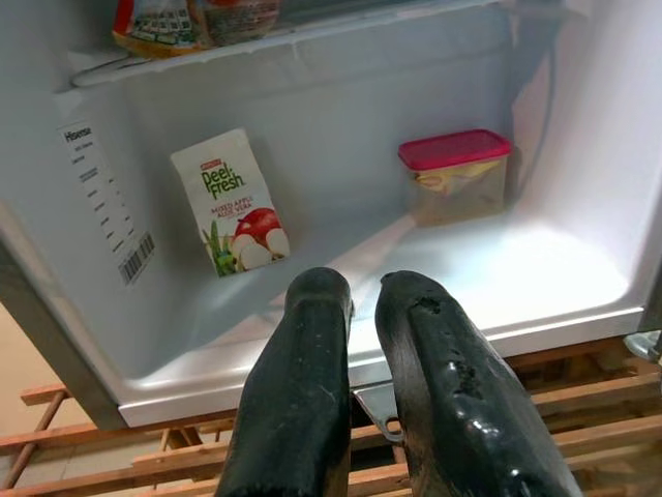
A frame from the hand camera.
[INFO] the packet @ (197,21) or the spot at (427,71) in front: packet @ (197,21)
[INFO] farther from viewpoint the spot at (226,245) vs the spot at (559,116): spot at (226,245)
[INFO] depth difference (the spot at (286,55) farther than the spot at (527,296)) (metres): 0.079
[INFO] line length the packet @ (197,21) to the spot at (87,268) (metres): 0.199
